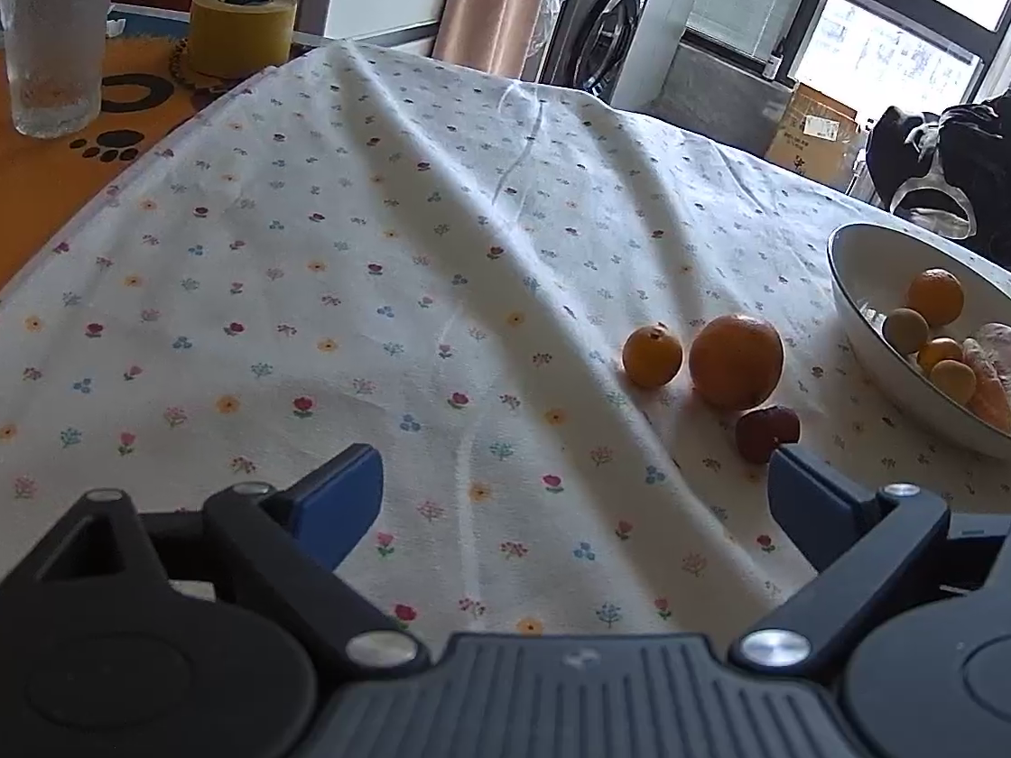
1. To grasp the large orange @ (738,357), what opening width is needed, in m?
0.040 m
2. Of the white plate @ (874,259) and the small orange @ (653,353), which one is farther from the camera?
the white plate
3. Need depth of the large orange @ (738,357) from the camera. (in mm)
265 mm
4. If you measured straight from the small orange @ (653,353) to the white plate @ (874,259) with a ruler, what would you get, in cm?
21.6 cm
